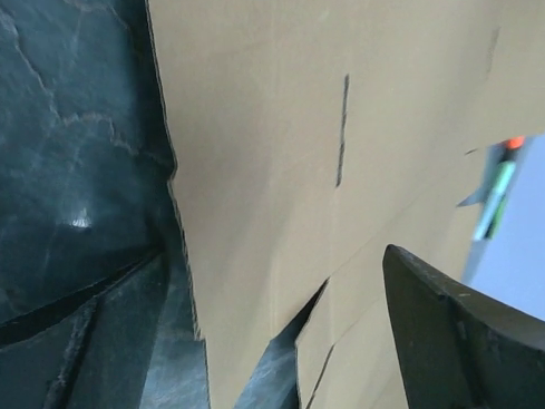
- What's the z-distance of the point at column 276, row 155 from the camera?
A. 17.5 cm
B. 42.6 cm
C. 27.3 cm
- A.
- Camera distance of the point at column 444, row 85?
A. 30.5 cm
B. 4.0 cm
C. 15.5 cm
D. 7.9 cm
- A.
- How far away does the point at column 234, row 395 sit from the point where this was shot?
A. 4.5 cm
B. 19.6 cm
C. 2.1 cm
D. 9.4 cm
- B.
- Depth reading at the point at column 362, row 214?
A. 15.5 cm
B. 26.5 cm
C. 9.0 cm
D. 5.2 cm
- B.
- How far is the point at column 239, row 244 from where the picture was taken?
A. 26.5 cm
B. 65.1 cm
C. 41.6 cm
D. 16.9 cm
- D.
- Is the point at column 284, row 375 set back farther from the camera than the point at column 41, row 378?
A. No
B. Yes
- B.
